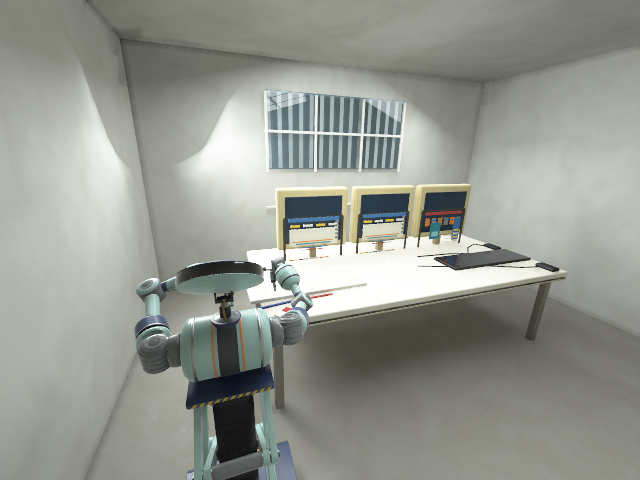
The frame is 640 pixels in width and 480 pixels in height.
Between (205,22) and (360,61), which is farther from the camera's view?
(360,61)

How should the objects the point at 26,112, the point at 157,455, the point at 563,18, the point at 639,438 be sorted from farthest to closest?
the point at 563,18, the point at 639,438, the point at 157,455, the point at 26,112

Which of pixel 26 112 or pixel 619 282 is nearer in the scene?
pixel 26 112

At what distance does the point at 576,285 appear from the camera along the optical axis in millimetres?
3244

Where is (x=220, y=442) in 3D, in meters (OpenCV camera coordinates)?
(-0.365, 0.743, 1.032)

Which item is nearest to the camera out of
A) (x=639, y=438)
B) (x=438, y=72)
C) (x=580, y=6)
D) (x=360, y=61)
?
(x=639, y=438)

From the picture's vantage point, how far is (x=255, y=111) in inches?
128.77

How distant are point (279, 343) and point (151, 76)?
3166mm

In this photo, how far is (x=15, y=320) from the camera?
112.3 centimetres

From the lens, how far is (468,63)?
3.259 meters

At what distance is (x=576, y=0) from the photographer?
1904 mm

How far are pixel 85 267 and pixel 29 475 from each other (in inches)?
39.44

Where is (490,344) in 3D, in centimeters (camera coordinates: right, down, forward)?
(159.5, 97.8, 263.0)

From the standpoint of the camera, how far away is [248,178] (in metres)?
3.460

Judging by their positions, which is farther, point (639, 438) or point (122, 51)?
point (122, 51)

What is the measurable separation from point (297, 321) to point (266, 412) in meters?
0.329

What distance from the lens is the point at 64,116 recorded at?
63.46 inches

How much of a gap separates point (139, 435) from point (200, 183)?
2458 millimetres

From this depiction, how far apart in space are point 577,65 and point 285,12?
126.63 inches

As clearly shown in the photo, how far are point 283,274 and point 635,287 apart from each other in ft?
11.646

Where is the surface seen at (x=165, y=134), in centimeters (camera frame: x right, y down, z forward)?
(-167.7, -114.5, 305.1)

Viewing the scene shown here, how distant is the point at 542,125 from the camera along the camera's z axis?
344.8 cm

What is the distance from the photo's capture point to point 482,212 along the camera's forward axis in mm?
4349
